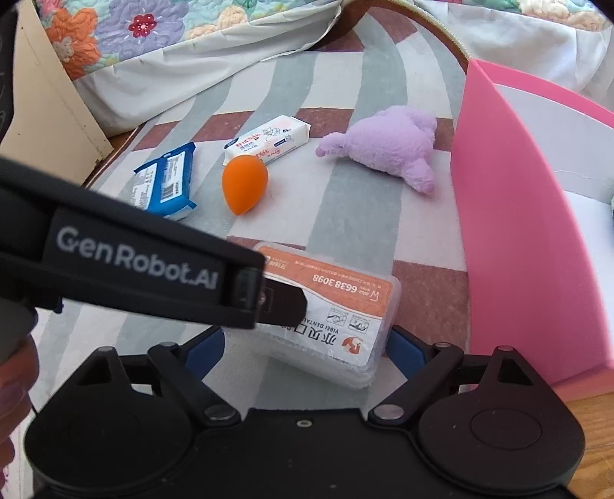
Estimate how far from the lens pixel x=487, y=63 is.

13.0 centimeters

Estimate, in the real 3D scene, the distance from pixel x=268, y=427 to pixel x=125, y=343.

19.6 centimeters

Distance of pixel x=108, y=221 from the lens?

3.9 centimeters

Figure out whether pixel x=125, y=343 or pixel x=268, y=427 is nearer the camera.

Pixel x=268, y=427

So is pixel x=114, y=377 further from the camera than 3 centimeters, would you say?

Yes

